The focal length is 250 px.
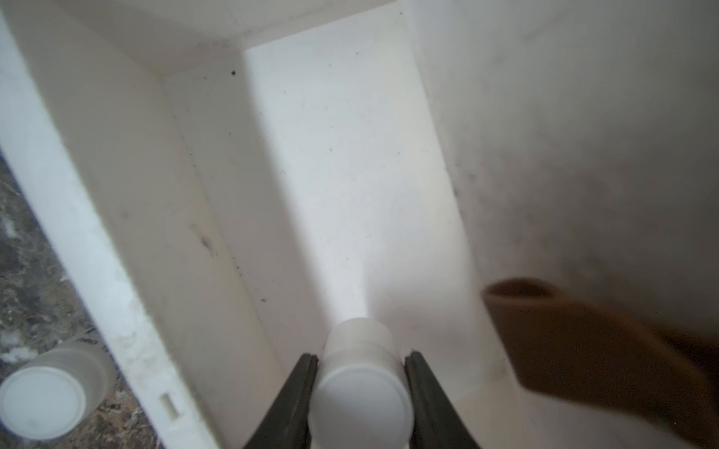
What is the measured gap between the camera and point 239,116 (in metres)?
0.130

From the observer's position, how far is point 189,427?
0.076 metres

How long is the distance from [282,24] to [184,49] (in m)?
0.045

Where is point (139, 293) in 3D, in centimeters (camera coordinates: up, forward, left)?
(-1.8, 7.1, 6.1)

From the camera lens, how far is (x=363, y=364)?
72mm

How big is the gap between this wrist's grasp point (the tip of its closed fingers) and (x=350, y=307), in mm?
56

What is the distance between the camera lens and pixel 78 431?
144 millimetres

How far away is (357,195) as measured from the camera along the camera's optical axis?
0.144 metres

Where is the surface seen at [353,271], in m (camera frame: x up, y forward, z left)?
(-0.025, 0.149, 0.002)

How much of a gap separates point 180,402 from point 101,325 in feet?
0.099

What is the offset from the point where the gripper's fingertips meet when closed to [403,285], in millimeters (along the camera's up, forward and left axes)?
(16, 60, -28)

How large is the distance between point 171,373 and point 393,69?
0.513 feet

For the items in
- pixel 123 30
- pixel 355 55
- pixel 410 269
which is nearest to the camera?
pixel 123 30

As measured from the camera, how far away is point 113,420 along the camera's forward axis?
146mm

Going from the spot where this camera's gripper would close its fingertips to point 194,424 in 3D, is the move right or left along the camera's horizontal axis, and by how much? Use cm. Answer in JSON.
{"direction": "left", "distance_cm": 5.0}

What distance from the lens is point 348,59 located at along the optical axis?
13.4 cm

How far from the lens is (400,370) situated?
0.078 metres

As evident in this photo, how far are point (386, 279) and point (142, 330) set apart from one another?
113 mm

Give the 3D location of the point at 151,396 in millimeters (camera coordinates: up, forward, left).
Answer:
(-47, 73, 60)

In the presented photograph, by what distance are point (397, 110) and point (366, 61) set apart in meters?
0.029

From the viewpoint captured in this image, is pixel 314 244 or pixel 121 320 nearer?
pixel 121 320

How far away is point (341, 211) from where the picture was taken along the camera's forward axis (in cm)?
14.4

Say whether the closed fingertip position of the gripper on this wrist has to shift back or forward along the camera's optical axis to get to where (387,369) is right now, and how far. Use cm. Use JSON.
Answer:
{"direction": "back", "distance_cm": 2.3}

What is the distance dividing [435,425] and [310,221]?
0.103m

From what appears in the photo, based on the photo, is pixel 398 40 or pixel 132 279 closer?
pixel 132 279

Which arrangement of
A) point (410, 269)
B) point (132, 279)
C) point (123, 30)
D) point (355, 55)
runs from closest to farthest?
point (132, 279) → point (123, 30) → point (355, 55) → point (410, 269)

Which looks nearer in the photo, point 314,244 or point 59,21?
point 59,21
